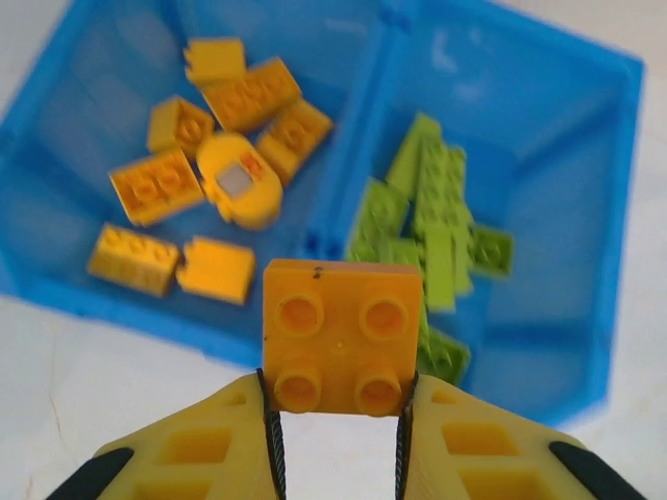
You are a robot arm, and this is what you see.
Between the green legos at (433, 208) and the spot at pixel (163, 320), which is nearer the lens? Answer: spot at pixel (163, 320)
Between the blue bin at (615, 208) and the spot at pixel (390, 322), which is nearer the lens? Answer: spot at pixel (390, 322)
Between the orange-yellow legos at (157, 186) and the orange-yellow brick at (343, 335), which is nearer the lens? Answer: orange-yellow brick
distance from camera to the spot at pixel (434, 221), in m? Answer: 0.276
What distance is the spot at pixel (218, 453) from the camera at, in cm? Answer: 7.0
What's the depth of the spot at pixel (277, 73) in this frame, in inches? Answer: 11.8
